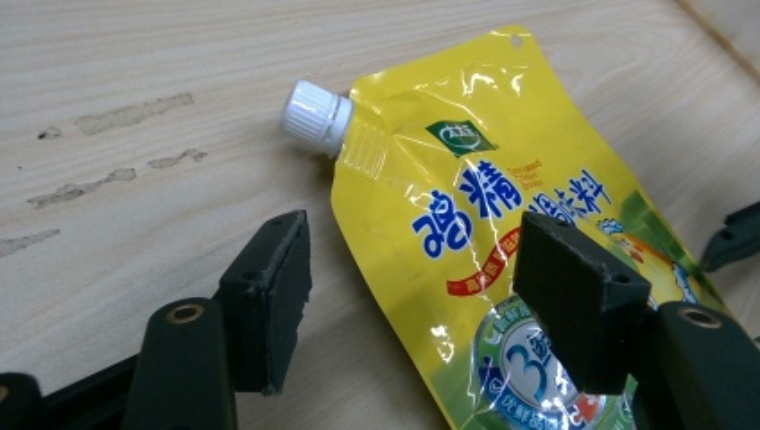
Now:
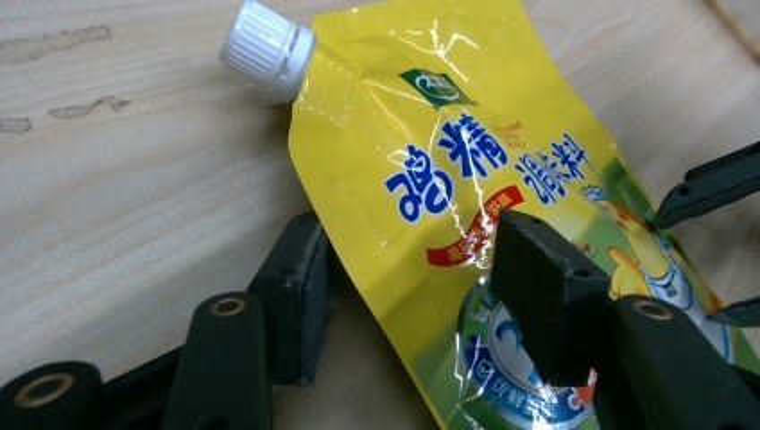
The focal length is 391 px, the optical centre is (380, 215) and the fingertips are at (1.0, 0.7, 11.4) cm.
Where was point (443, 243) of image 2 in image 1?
[462, 275]
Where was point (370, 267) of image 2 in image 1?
[396, 297]
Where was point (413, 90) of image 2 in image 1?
[437, 141]
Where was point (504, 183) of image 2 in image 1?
[517, 223]
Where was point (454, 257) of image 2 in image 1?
[471, 287]
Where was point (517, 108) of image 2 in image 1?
[536, 148]
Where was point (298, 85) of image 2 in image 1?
[339, 145]
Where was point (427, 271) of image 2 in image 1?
[447, 300]
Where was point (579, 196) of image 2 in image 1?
[594, 229]
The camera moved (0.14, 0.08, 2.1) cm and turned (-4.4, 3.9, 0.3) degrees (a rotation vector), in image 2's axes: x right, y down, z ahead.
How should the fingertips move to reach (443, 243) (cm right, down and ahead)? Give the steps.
In image 1: (462, 275)
Lens distortion: small
With the camera's turn undone = (462, 275) rotated by (4.4, -3.9, -0.3) degrees = (434, 244)
Shift in x = 434 - 443 = -9 px, too small to triangulate
Depth by eye ≈ 11.1 cm
Right of the camera = (x - centre x) × depth / focal length = (443 - 380) × 11.1 / 391 = 1.8 cm
Down from the camera = (y - centre y) × depth / focal length = (243 - 215) × 11.1 / 391 = 0.8 cm
From the fingertips = (right, down, depth) - fingertips = (1.8, 0.8, 11.1) - (1.0, 0.7, 11.4) = (0.8, 0.1, -0.3) cm
Is that point where the fingertips would close? yes
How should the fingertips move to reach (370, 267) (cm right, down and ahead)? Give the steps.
In image 1: (396, 297)
Lens distortion: small
With the camera's turn undone = (396, 297) rotated by (4.4, -3.9, -0.3) degrees = (370, 266)
Shift in y = 266 - 267 = -1 px, too small to triangulate
Depth by eye ≈ 9.5 cm
Right of the camera = (x - centre x) × depth / focal length = (370 - 380) × 9.5 / 391 = -0.2 cm
Down from the camera = (y - centre y) × depth / focal length = (267 - 215) × 9.5 / 391 = 1.3 cm
From the fingertips = (right, down, depth) - fingertips = (-0.2, 1.3, 9.5) - (1.0, 0.7, 11.4) = (-1.2, 0.6, -1.9) cm
Is that point where the fingertips would close? yes
